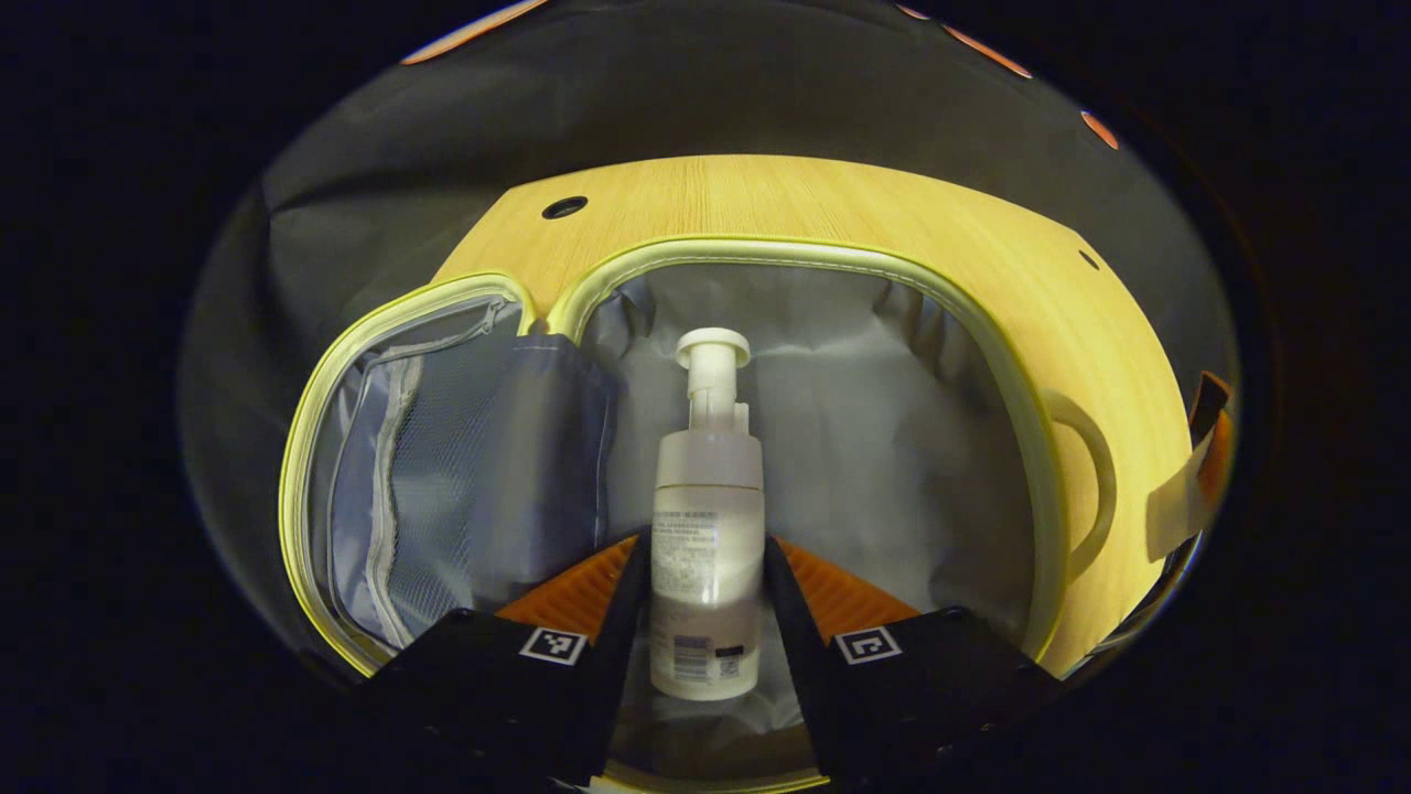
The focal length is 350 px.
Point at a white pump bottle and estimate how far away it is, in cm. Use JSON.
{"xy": [708, 518], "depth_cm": 11.9}
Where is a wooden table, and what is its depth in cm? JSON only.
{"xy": [838, 204], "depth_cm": 31.4}
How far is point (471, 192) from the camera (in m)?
0.34
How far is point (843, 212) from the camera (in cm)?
30.7
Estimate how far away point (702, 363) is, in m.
0.15
